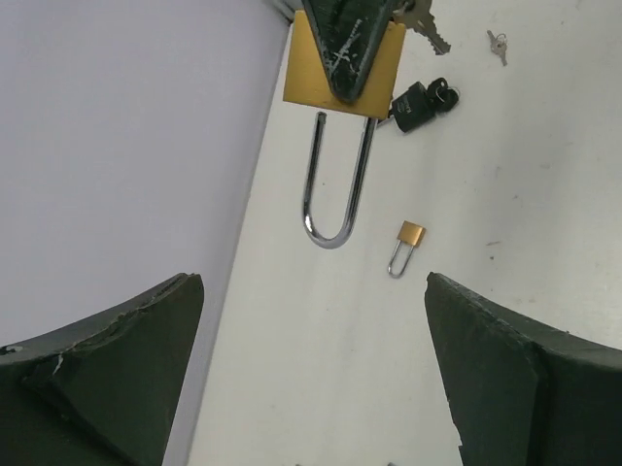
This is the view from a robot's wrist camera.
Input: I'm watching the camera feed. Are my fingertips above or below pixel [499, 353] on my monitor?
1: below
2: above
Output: 2
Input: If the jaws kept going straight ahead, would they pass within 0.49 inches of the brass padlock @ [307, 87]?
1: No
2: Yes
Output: 1
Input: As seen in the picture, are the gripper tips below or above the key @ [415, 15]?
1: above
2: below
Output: 2
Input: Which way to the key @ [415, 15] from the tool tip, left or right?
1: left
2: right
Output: 2
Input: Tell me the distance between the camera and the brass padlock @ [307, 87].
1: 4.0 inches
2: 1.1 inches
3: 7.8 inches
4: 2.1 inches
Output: 3
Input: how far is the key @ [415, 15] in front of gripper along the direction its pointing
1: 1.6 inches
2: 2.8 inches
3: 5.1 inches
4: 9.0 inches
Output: 3
